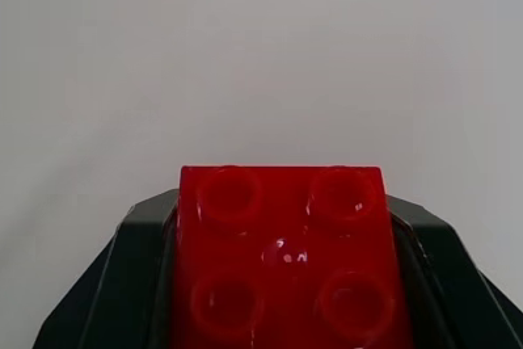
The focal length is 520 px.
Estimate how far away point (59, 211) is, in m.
0.12
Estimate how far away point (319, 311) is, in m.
0.07
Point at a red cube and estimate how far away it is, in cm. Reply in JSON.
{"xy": [292, 331], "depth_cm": 6.6}
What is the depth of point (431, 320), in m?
0.06
